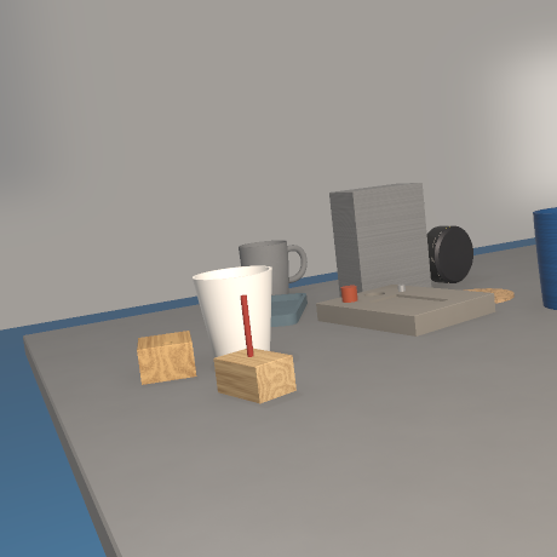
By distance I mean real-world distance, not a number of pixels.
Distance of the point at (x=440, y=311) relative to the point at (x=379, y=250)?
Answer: 8 inches.
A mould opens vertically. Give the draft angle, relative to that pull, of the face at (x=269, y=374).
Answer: 0°.
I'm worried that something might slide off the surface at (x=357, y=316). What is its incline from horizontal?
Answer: 90°.
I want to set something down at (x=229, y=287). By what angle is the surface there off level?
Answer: 82°.
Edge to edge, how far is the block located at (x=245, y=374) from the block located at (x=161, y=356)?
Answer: 3 inches.
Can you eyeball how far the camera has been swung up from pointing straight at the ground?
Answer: 82°.
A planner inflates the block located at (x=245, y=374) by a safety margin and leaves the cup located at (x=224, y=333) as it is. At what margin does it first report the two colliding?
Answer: 3 inches.
